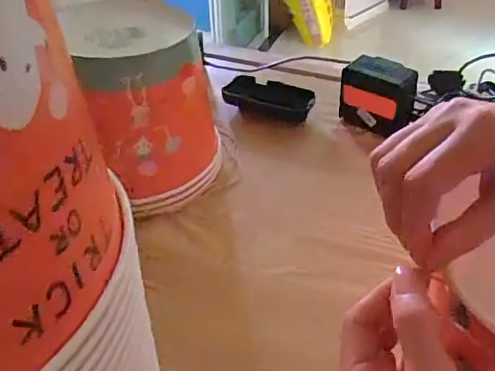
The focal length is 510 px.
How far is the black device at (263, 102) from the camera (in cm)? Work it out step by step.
Endpoints: (222, 88), (310, 111)
Real span ≈ 11.0 cm
Span in the image = √((310 − 222)² + (111 − 88)²) = 91 px
Distance = focal length × real span ÷ span in the image = 510 × 11.0 ÷ 91 = 61.6 cm
